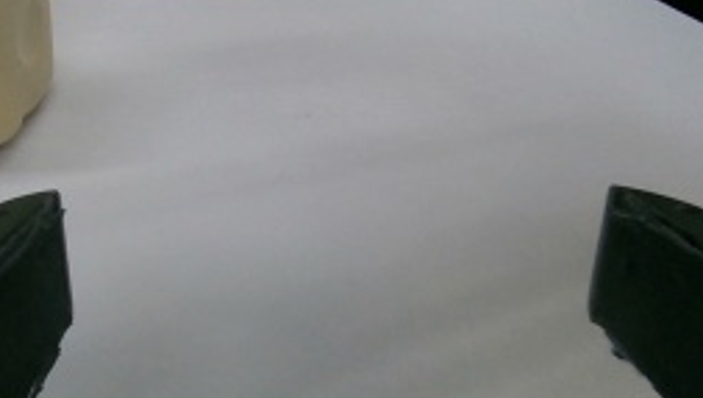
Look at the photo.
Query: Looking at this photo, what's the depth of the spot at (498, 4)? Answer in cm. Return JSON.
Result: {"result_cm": 51.4}
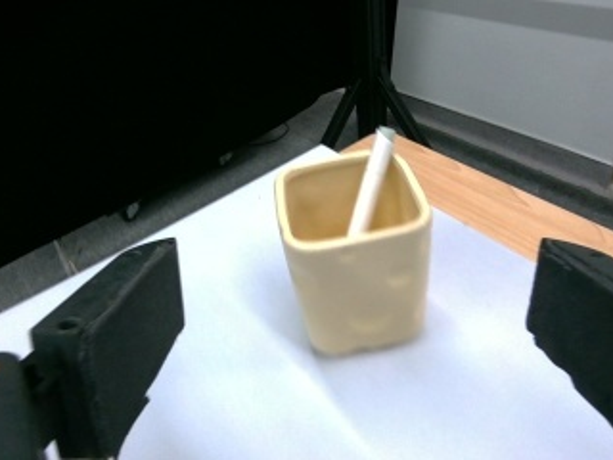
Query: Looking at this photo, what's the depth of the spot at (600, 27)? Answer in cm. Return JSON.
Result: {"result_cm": 105.4}
